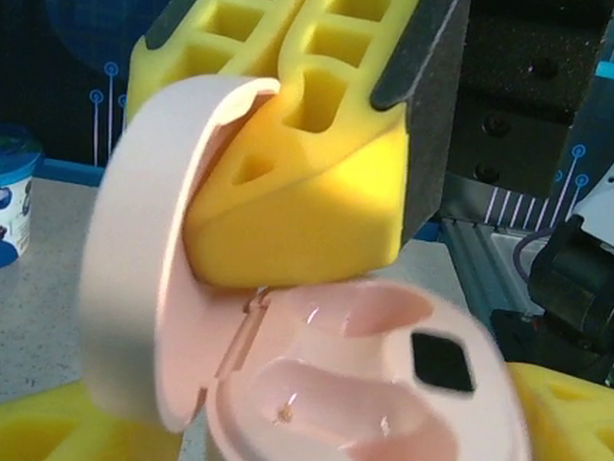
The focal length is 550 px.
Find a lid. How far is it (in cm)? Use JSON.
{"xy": [153, 361], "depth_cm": 6.1}
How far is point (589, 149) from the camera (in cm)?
71.5
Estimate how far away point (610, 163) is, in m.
0.722
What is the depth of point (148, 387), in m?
0.062
